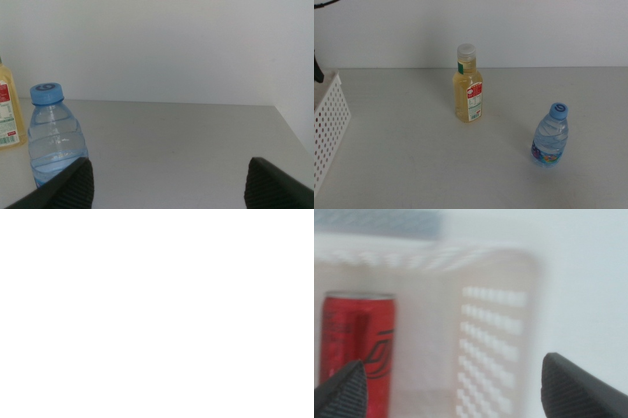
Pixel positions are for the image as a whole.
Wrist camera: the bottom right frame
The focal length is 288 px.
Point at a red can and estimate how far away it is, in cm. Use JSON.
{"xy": [358, 350], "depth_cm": 21.3}
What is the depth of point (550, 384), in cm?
11.0
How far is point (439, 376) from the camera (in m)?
0.259
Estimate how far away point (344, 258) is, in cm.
22.4
